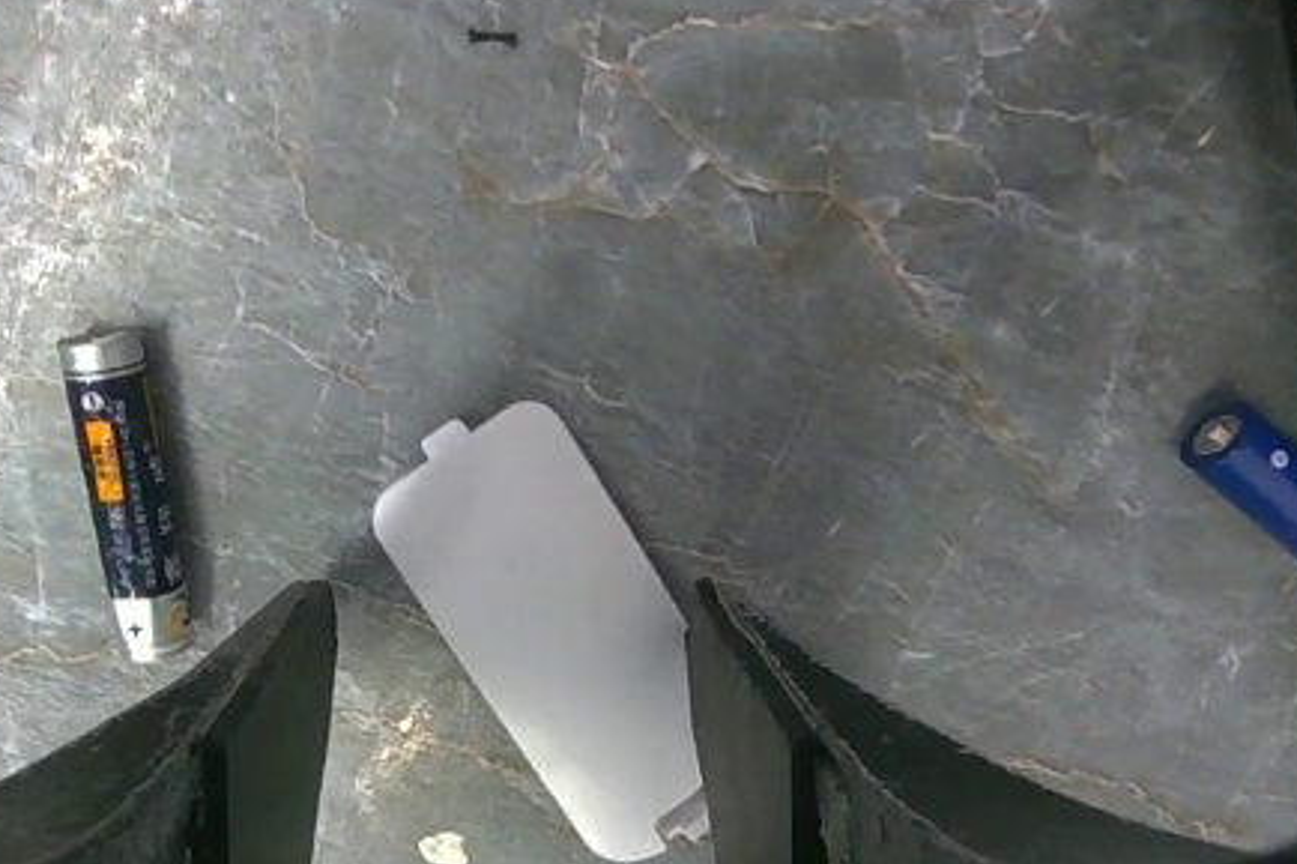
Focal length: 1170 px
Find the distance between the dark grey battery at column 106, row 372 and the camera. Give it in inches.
around 5.5 in
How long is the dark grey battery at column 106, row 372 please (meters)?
around 0.042 m
